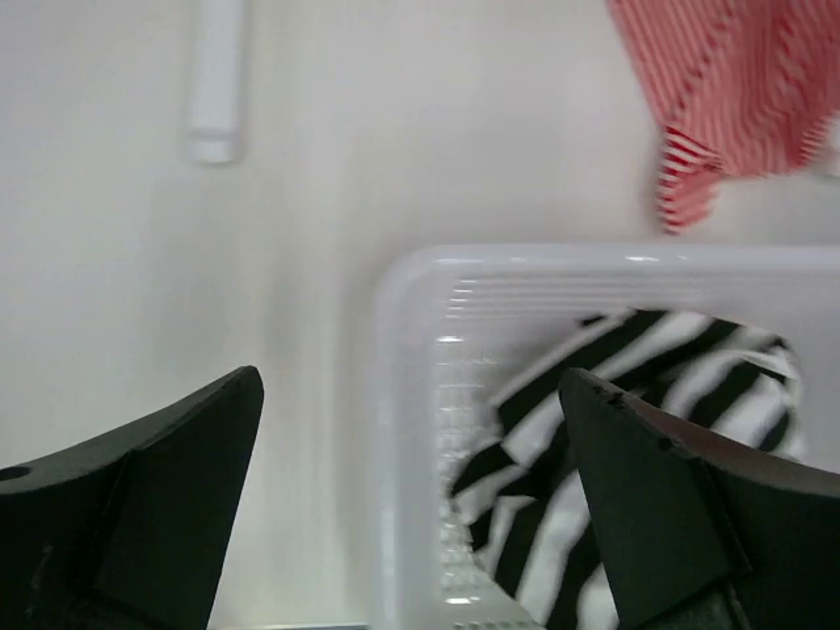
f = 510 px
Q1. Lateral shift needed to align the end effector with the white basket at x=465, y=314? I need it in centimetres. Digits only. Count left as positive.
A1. -2.9

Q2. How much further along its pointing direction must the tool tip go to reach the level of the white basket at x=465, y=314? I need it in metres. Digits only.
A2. 0.134

